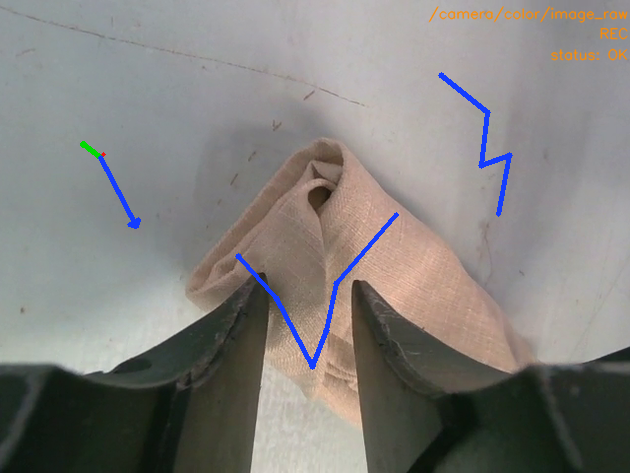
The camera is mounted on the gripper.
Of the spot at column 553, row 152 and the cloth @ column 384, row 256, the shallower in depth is the cloth @ column 384, row 256.
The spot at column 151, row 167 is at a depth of 14.1 centimeters.
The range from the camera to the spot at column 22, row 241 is 12.5 centimeters.
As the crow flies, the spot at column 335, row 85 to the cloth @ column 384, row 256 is 7.3 centimeters.
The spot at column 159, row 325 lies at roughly 15.3 centimeters from the camera.
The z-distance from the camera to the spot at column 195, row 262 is 15.6 centimeters.
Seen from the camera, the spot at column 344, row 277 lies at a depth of 16.7 centimeters.
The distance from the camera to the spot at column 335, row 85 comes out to 17.5 centimeters.
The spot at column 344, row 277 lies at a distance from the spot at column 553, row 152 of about 19.1 centimeters.
